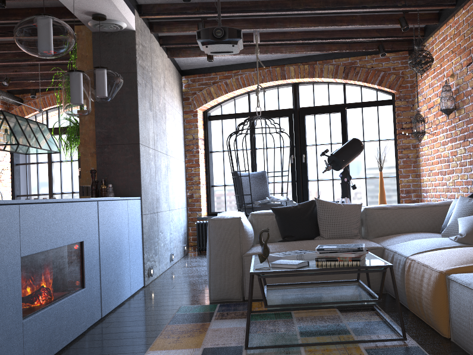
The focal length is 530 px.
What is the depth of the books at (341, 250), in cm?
296.3
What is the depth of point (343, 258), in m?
2.947
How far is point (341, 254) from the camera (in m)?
2.970
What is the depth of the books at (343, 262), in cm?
295.8
